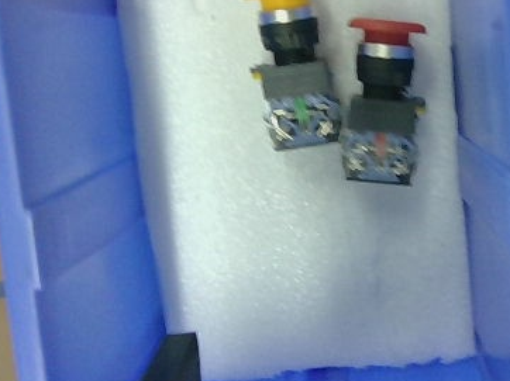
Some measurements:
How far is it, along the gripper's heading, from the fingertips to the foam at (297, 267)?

~18.5 centimeters

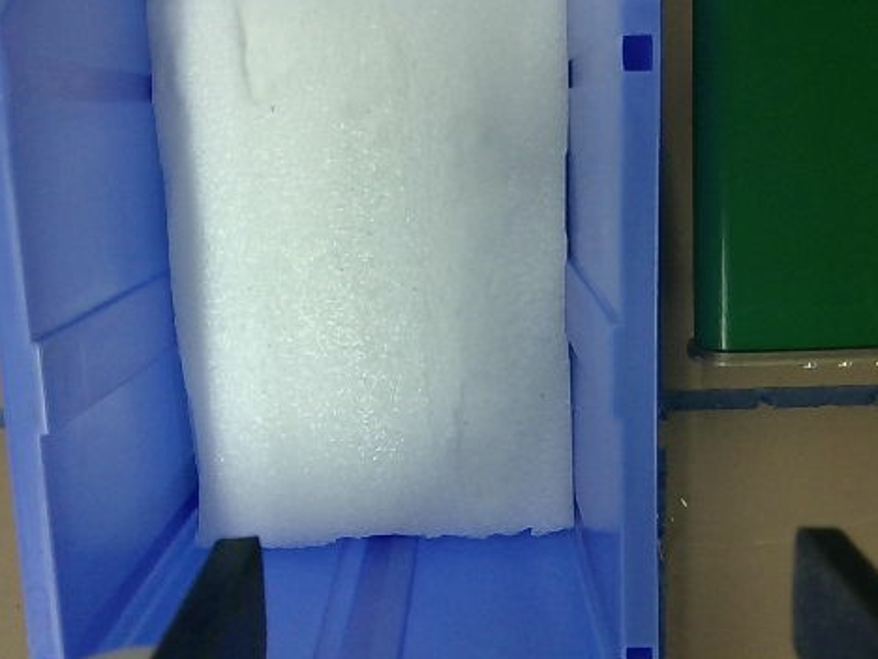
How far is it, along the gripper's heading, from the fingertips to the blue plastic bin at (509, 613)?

~16.4 centimeters

